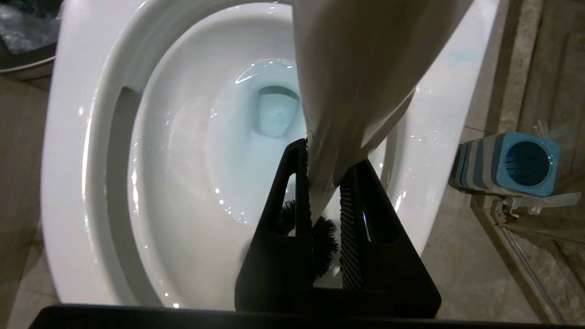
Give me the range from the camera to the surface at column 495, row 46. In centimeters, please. It's 66.2 cm away.
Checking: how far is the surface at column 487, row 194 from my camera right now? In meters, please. About 0.622 m.
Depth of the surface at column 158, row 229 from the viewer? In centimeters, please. About 33.1 cm.
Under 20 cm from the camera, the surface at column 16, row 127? No
